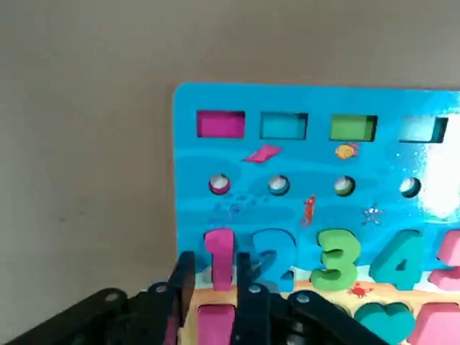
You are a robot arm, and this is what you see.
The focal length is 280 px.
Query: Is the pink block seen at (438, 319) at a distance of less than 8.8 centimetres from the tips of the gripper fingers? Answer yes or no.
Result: No
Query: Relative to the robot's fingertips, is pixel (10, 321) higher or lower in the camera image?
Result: Lower
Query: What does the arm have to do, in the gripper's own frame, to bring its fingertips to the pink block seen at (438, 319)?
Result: 14.5 centimetres right; 4.7 centimetres down; 2.3 centimetres forward
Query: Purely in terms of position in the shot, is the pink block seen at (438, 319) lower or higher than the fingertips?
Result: Lower
